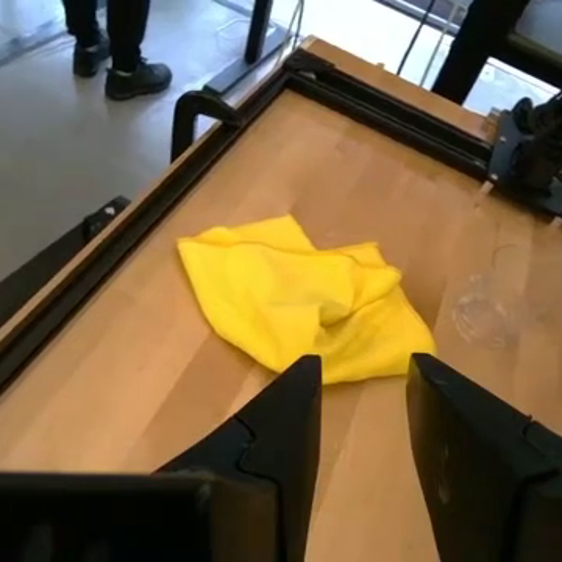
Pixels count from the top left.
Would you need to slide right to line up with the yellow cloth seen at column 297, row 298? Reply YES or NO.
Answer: NO
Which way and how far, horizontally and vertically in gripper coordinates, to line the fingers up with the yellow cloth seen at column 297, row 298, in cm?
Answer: Move the gripper 2.8 cm to the left and 10.4 cm down.
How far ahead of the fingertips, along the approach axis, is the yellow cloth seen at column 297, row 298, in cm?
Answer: Roughly 30.9 cm ahead of the tips.
